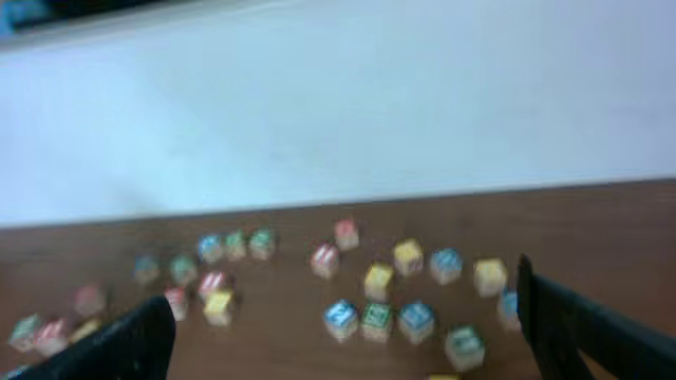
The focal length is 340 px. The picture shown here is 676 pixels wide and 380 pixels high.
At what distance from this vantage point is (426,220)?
0.599 metres

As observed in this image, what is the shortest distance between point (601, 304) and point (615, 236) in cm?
13.9

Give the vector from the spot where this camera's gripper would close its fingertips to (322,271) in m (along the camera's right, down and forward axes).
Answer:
(-0.018, 0.093, 0.432)

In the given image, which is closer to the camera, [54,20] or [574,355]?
[574,355]

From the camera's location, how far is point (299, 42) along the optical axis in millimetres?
514

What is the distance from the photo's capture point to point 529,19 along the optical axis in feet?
1.544

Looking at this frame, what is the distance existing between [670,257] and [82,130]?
0.970 m

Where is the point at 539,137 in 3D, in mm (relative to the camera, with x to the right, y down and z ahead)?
(340, -84, 566)

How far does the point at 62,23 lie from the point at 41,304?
479 millimetres

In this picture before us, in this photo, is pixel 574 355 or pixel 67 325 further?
pixel 67 325

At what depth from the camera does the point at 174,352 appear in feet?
1.518

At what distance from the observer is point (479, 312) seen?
0.440 meters

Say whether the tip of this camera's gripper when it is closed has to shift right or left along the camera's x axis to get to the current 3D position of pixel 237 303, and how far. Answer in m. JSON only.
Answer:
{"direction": "left", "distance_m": 0.146}

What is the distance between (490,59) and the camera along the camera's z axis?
1.654 feet

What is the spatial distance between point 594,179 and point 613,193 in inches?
1.43

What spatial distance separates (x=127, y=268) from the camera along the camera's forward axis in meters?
0.616

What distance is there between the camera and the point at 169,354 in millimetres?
94

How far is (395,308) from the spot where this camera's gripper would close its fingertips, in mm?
400

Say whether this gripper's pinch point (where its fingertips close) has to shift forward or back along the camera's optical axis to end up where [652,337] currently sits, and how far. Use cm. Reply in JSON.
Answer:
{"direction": "back", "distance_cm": 3.3}

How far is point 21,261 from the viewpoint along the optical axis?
26.93 inches

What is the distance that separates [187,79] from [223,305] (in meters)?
0.364

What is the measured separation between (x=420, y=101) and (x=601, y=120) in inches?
11.41

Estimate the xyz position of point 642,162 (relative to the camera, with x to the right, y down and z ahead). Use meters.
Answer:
(0.523, -0.045, 0.576)

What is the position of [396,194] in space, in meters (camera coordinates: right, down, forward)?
(0.119, 0.012, 0.657)

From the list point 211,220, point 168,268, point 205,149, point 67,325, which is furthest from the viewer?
point 211,220

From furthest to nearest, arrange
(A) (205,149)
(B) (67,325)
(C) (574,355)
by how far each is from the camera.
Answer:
(A) (205,149)
(B) (67,325)
(C) (574,355)

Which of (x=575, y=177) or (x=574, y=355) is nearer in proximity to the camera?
(x=574, y=355)
